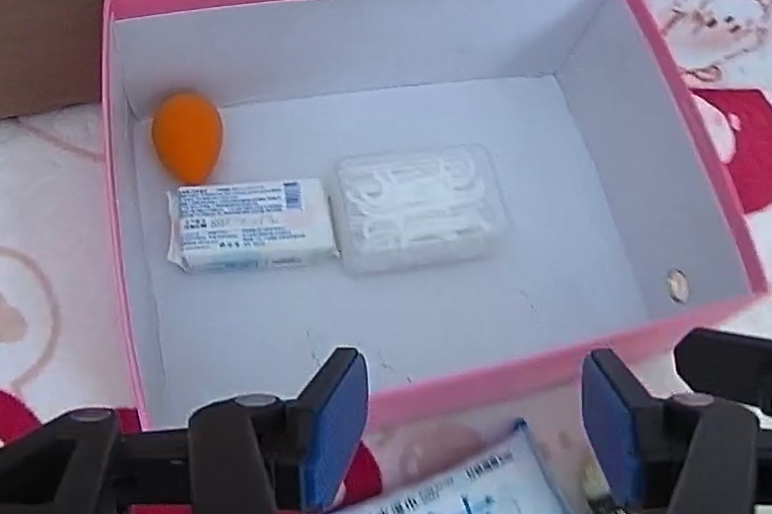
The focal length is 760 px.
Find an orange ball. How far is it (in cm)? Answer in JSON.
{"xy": [186, 128], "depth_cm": 38.4}
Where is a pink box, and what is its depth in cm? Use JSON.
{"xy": [626, 247], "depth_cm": 45.8}
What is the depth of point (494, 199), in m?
0.42
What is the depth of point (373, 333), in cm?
39.6
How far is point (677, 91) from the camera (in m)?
0.39
